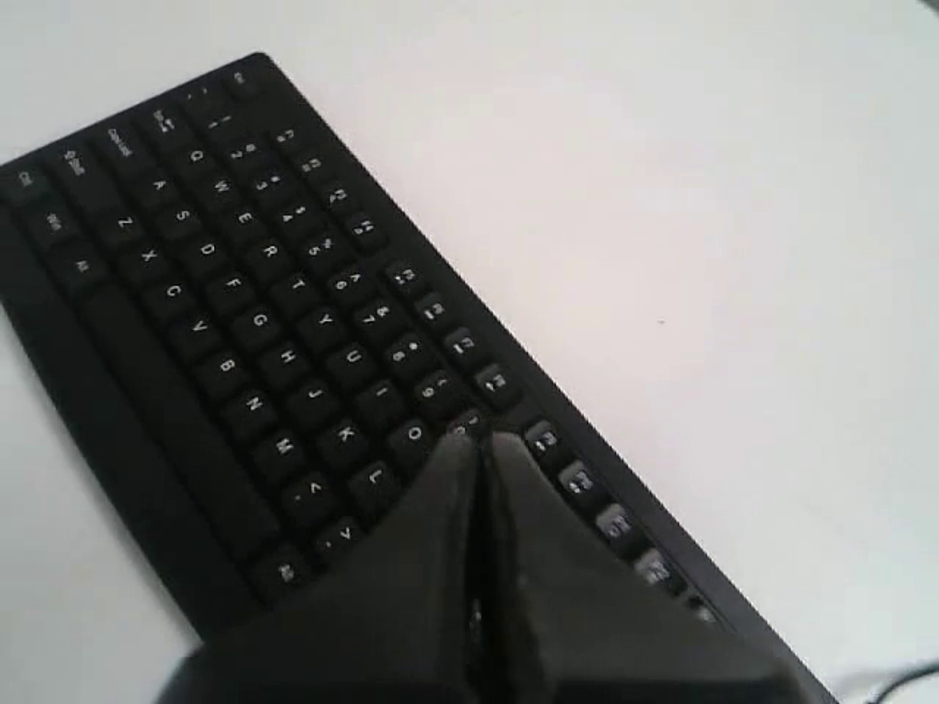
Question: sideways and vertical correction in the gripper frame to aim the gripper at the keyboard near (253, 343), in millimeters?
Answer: You'd move 79 mm left and 27 mm down.

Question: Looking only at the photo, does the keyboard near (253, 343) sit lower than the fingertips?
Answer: No.

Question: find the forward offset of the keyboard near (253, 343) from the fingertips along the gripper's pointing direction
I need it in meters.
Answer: 0.146 m forward.

